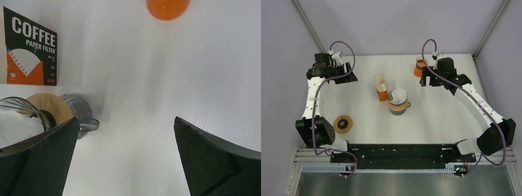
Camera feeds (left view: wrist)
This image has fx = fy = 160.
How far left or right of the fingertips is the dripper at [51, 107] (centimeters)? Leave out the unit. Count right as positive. -13
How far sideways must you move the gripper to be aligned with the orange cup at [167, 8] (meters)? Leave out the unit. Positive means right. +0.08
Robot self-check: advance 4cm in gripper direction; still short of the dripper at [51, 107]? Yes.
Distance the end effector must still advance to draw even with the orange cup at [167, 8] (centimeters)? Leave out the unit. 28
